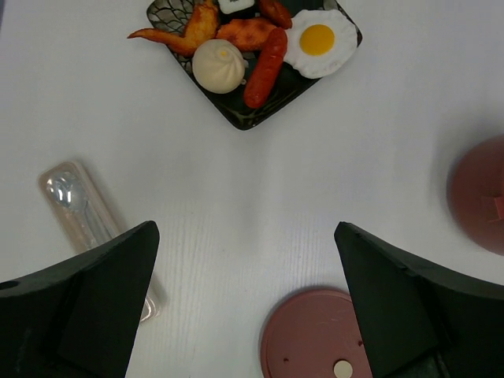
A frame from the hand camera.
Question: How far is the fried egg from my fingertips?
Options: 298 mm | 522 mm
Answer: 298 mm

Question: how far is the red sausage at (261, 82) away from the gripper tips
Options: 509 mm | 239 mm
Answer: 239 mm

